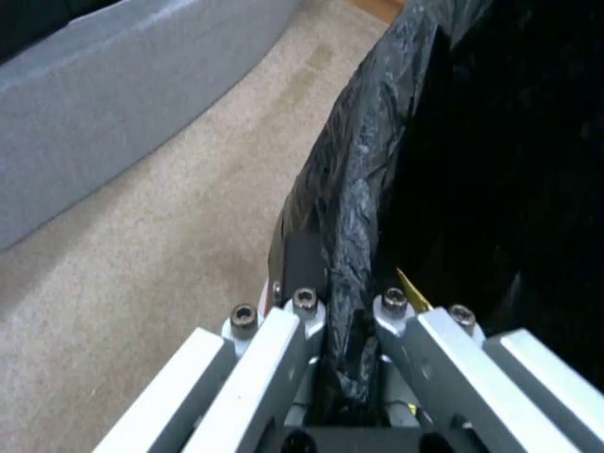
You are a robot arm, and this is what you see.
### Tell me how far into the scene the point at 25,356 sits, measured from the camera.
38.1 centimeters.

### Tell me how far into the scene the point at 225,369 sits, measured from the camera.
8.1 centimeters.

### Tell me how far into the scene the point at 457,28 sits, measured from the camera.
12.6 centimeters.

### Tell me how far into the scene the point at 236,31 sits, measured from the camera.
57.9 centimeters.

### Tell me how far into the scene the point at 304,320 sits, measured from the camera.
9.6 centimeters.

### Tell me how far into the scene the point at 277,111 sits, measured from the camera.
64.7 centimeters.

